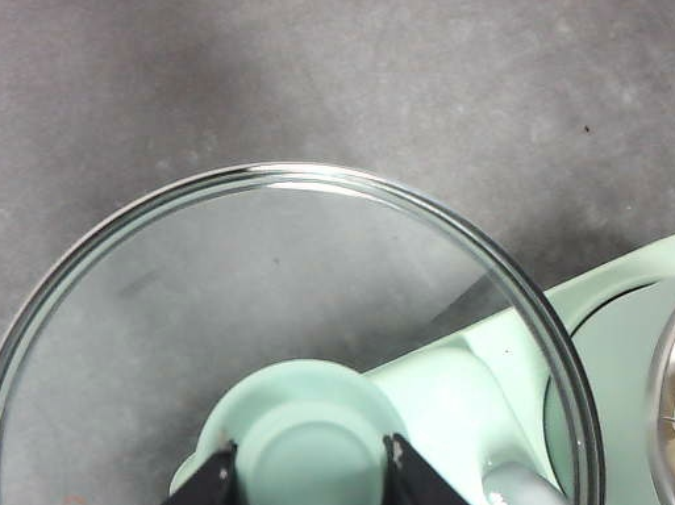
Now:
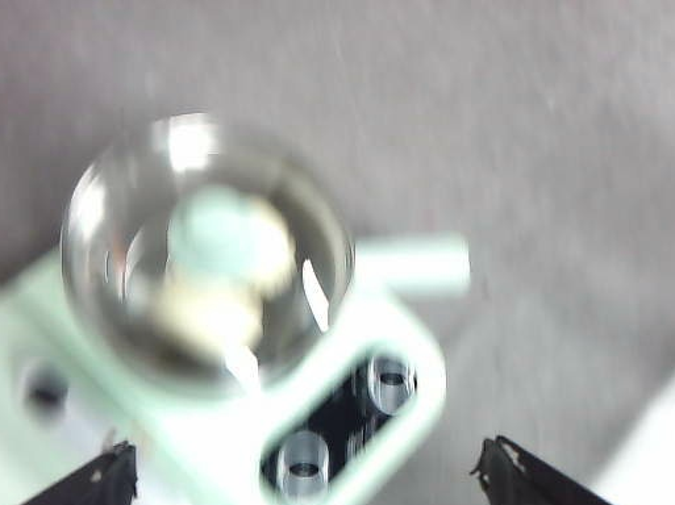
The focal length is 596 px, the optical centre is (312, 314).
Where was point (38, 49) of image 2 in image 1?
[510, 17]
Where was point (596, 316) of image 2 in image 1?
out of view
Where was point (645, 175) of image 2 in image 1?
out of view
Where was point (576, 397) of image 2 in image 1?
out of view
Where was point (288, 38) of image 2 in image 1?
out of view
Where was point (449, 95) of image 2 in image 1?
out of view
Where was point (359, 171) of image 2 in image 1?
out of view
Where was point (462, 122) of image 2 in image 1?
out of view
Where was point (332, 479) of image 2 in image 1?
out of view
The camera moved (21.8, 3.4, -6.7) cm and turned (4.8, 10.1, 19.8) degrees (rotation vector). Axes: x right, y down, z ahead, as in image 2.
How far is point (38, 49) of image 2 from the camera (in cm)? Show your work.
Same point in image 1: (510, 17)
Lens distortion: small
With the camera's turn undone = (510, 17) rotated by (-4.8, -10.1, -19.8) degrees = (300, 55)
Shift in x = 300 - 38 = 262 px
Pixels from centre = 300 - 312 = -12 px
Depth = (focal length × move right - pixels from centre × move ahead) / shift = (596 × 21.8 - (-12) × (-6.7)) / 262 = (12992.8 - 80.4) / 262 = 12912.4 / 262 = 49.3 cm
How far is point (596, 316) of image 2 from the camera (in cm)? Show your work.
Same point in image 1: out of view, so can't triangulate
Depth ≈ 52.7 cm
